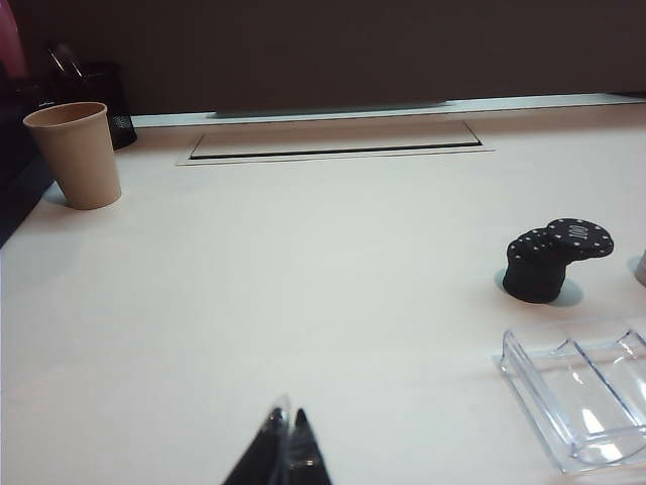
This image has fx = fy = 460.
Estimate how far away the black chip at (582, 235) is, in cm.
28.9
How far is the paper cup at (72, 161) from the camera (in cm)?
47.3
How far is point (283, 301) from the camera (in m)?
0.340
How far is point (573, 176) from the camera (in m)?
0.496
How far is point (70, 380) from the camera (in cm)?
28.5
